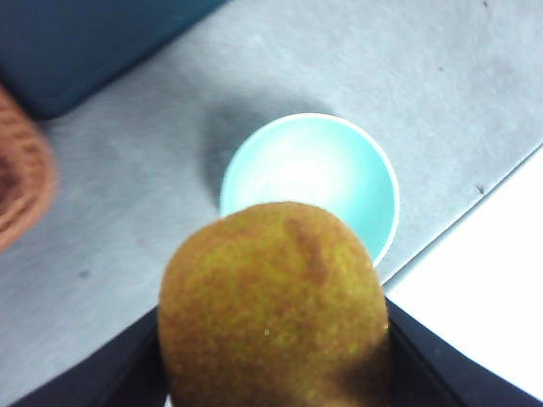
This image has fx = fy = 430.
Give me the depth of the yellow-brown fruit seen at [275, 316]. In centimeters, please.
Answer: 8.2 centimeters, roughly.
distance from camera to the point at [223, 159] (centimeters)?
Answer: 33.0 centimeters, roughly.
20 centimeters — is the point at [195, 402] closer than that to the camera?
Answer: yes
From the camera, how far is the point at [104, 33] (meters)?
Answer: Roughly 0.316 meters.
